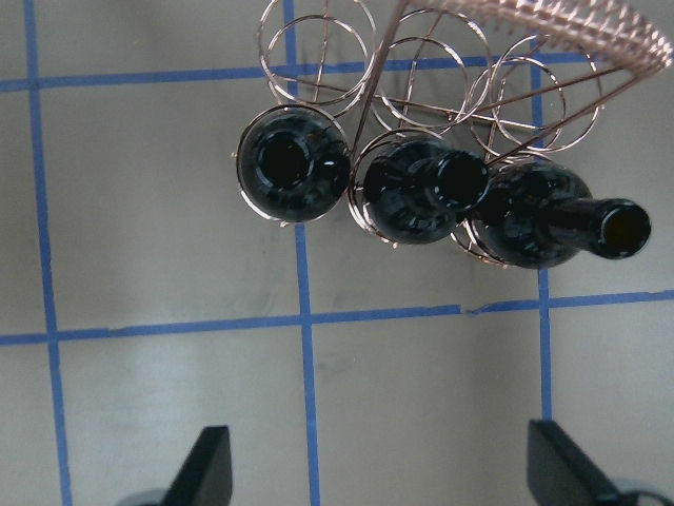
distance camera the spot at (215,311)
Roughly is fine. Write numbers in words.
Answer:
nineteen inches
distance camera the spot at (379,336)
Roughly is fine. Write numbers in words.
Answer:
nineteen inches
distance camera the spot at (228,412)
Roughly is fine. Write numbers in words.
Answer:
nineteen inches
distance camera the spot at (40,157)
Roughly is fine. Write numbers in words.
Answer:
eighteen inches
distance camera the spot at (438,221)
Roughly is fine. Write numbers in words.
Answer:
twelve inches
